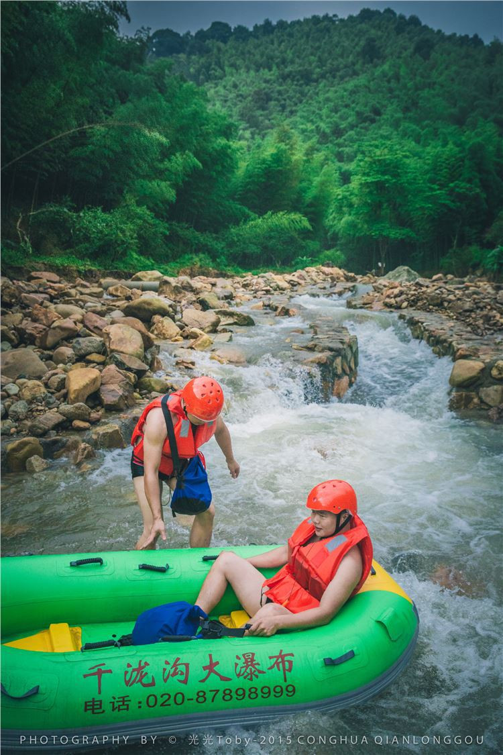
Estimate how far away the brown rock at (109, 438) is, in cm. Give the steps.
Endpoints: (92, 437), (123, 437)
Physical size ~ 32.2 cm
Size in pixels = 123 - 92 = 31 px
Focal length ~ 520 px
Distance from the camera = focal length * physical size / size in pixels = 520 * 32.2 / 31 = 540.1 cm
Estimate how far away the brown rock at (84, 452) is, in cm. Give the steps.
Endpoints: (73, 462), (94, 449)
Physical size ~ 24.6 cm
Size in pixels = sqrt((94 - 73)**2 + (462 - 449)**2) = 25 px
Distance from the camera = focal length * physical size / size in pixels = 520 * 24.6 / 25 = 511.7 cm
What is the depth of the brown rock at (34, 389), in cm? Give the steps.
Endpoints: (19, 390), (46, 390)
Physical size ~ 30.5 cm
Size in pixels = 46 - 19 = 27 px
Distance from the camera = focal length * physical size / size in pixels = 520 * 30.5 / 27 = 587.4 cm
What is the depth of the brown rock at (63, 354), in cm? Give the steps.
Endpoints: (52, 356), (75, 356)
Physical size ~ 28.8 cm
Size in pixels = 75 - 52 = 23 px
Distance from the camera = focal length * physical size / size in pixels = 520 * 28.8 / 23 = 651.1 cm
